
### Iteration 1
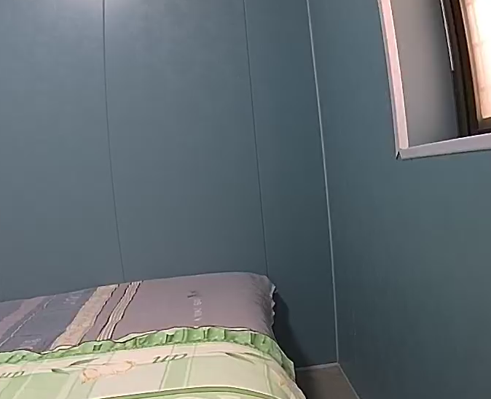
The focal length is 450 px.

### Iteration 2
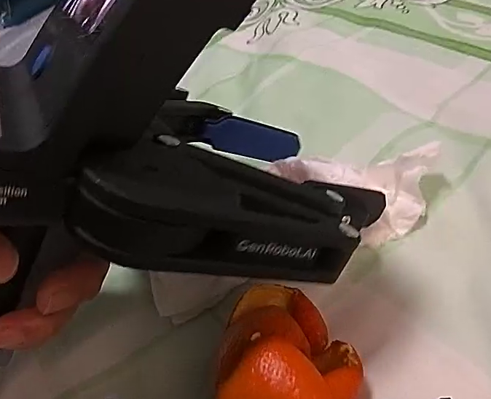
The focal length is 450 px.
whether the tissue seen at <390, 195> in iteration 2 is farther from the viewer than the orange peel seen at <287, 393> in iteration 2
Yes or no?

Yes

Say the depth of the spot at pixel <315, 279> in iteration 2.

Somewhere near 14 cm.

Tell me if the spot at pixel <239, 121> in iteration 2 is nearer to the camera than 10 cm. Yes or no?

No

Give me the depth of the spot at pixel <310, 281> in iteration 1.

182 cm.

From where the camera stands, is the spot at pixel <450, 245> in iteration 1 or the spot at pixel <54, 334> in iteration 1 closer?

The spot at pixel <450, 245> in iteration 1, I think.

